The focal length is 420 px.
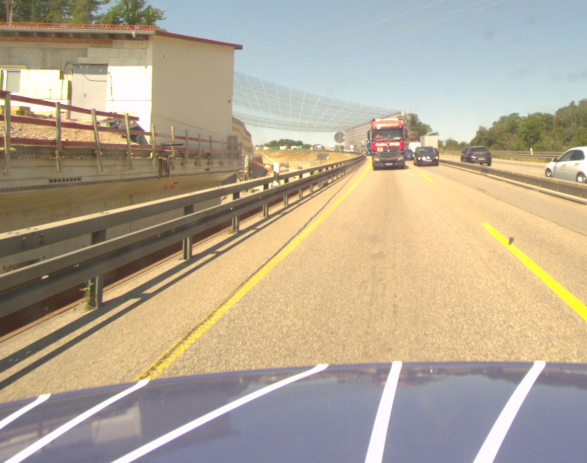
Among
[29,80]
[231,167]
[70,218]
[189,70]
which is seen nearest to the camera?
[70,218]

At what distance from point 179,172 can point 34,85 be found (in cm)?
637

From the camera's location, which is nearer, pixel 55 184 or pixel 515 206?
pixel 515 206

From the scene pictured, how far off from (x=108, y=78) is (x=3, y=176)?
342 inches

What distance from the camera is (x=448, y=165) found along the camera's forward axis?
31.8 metres

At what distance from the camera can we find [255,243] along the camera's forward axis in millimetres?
8532

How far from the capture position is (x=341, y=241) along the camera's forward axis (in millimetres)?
7982

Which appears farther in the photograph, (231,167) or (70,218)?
(231,167)

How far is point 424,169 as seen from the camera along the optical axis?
29426 mm

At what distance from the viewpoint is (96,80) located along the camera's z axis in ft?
62.6

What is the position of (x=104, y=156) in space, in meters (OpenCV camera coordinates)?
(-5.85, -2.57, 15.40)

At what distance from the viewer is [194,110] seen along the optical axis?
2279 cm

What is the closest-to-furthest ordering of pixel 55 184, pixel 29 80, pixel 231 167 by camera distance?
pixel 55 184 < pixel 29 80 < pixel 231 167

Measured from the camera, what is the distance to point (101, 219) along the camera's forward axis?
690 inches

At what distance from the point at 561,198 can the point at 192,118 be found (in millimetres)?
17944

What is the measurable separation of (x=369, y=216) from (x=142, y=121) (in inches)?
480

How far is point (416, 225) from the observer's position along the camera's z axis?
351 inches

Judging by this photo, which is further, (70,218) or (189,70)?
(189,70)

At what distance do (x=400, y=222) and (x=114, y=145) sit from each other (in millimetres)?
11808

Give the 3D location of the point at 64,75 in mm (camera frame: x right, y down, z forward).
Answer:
(-9067, -6544, 19290)

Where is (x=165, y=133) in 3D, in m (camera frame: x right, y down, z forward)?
(-5.36, -4.41, 20.10)

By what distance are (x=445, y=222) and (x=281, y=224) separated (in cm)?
382

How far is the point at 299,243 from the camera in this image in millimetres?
8111
